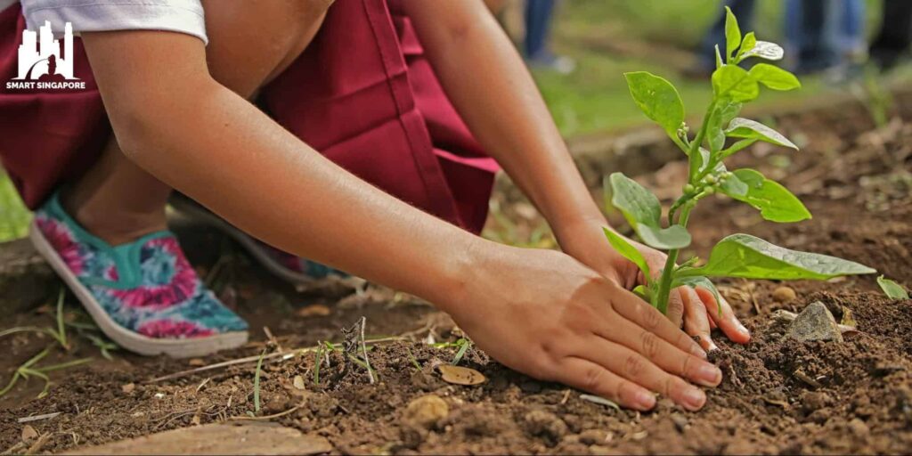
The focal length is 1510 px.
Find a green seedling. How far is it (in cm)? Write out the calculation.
Pixel: (717, 180)
Edges: (720, 308), (728, 10)
Span in pixels = √((728 − 720)² + (308 − 10)²) = 298 px
Real span ≈ 16.9 cm
Distance from the camera = focal length × real span ÷ span in pixels = 1510 × 16.9 ÷ 298 = 85.6 cm
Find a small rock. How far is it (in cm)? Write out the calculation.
Pixel: (814, 325)
Edges: (789, 326), (837, 325)
Span in pixels = √((837 − 789)² + (326 − 325)²) = 48 px
Real span ≈ 3.0 cm
Distance from the camera = focal length × real span ÷ span in pixels = 1510 × 3.0 ÷ 48 = 94.4 cm
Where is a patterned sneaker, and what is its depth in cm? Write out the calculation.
Pixel: (137, 289)
Edges: (33, 224), (235, 346)
Span in pixels = √((235 − 33)² + (346 − 224)²) = 236 px
Real span ≈ 18.4 cm
Distance from the camera = focal length × real span ÷ span in pixels = 1510 × 18.4 ÷ 236 = 117.7 cm
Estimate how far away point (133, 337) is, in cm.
115.1
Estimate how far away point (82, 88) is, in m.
1.076
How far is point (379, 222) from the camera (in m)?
0.874
